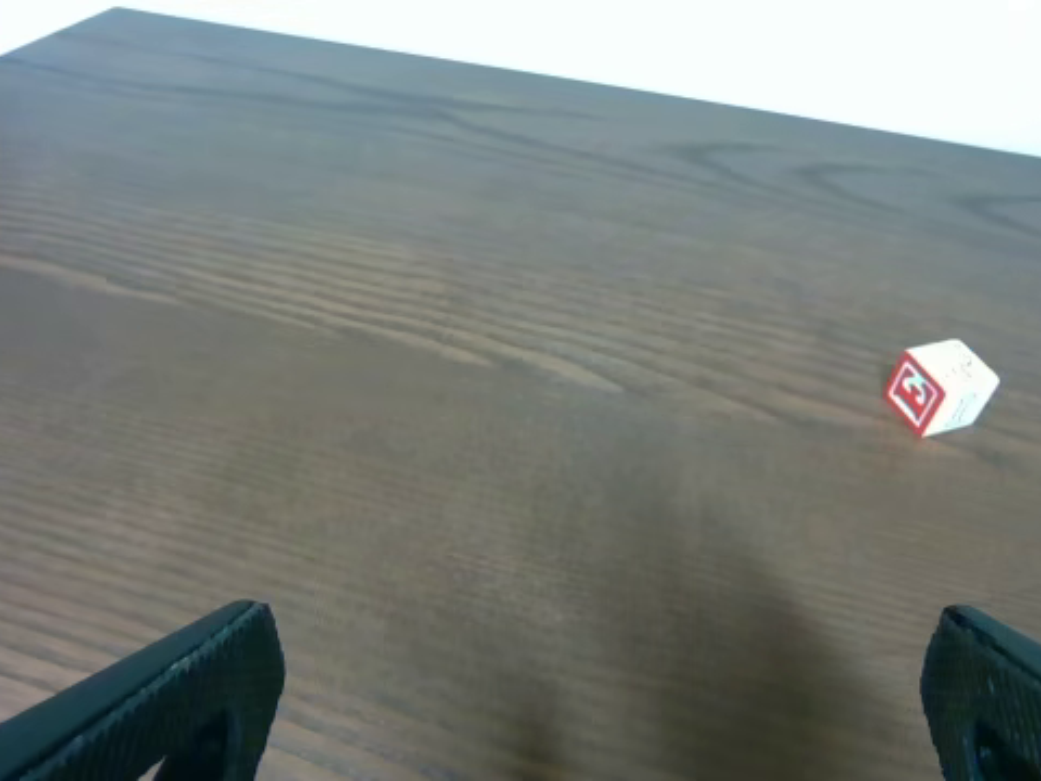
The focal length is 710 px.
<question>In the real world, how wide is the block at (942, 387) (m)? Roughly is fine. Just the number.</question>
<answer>0.04</answer>
